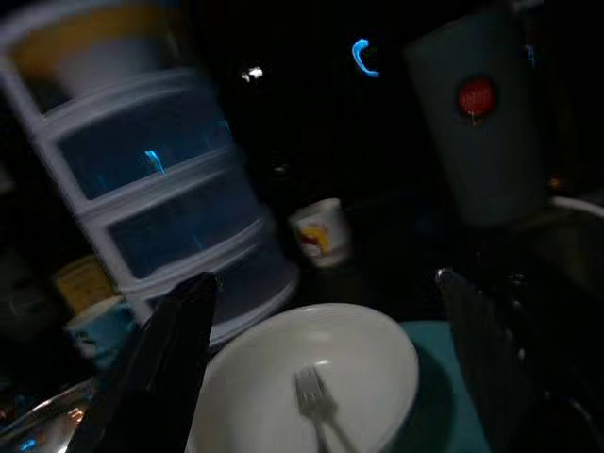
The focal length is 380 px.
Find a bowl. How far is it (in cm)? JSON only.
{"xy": [363, 356], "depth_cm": 28.9}
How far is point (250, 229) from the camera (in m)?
0.483
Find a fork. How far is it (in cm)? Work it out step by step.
Position in the image: (315, 401)
Edge pixels: (304, 415), (335, 402)
Span in the image = √((335 − 304)² + (415 − 402)²) = 34 px
True span ≈ 2.4 cm
Depth = focal length × true span / span in the image = 380 × 2.4 / 34 = 26.8 cm
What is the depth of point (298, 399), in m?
0.288
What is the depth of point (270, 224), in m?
0.526
